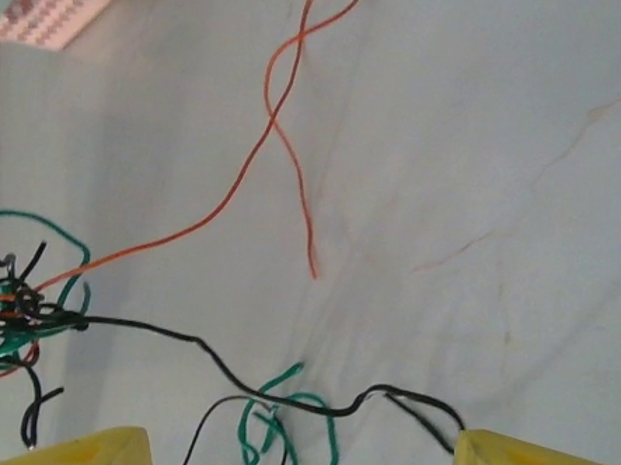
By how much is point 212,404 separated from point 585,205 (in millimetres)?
223

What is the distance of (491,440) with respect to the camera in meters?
0.084

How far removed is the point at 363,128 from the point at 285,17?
0.277 feet

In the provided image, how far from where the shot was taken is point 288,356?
264 mm

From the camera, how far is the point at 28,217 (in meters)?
0.573

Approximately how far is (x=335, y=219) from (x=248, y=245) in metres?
0.064

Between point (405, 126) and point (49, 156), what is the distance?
429 mm

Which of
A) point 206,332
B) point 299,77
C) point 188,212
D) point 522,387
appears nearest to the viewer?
point 522,387

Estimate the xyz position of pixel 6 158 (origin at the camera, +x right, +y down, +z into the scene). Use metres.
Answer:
(-0.364, -0.088, 0.648)

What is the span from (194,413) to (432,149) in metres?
0.211

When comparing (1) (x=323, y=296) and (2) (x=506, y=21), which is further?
(1) (x=323, y=296)

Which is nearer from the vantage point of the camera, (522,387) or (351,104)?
(522,387)

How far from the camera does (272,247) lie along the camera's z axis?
278 millimetres

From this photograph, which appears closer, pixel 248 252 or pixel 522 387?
pixel 522 387

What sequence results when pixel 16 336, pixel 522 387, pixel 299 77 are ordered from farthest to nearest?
1. pixel 299 77
2. pixel 16 336
3. pixel 522 387

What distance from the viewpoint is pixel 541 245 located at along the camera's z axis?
17.9 cm

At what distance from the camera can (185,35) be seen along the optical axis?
35.3 cm

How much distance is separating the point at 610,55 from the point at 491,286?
8.0cm

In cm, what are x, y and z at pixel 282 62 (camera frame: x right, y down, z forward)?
(-1.4, -8.5, 28.1)

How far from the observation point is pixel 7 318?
0.658ft

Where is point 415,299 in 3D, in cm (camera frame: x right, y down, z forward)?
(4.0, 2.6, 21.3)

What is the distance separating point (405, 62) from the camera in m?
0.224

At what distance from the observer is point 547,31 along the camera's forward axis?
0.600 feet
